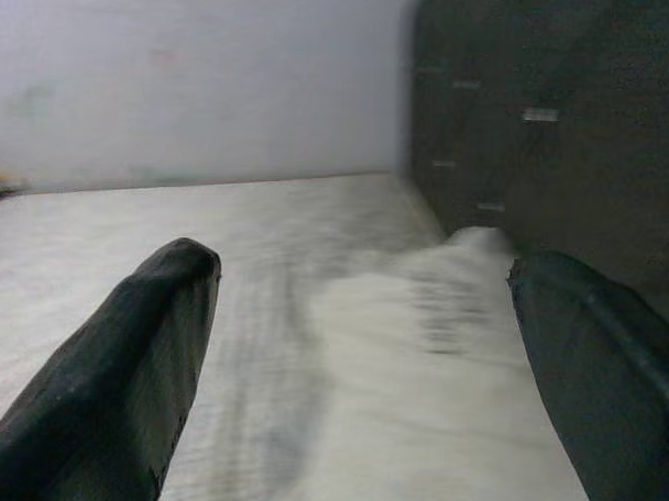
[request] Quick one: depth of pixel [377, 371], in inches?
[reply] 17.2 in
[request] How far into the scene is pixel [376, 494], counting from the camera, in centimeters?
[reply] 34.6 cm
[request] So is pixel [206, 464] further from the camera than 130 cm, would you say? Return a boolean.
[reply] false
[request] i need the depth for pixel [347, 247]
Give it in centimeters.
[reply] 98.4 cm
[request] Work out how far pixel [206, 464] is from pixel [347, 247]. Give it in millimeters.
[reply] 545 mm
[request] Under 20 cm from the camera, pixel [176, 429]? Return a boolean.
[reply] true
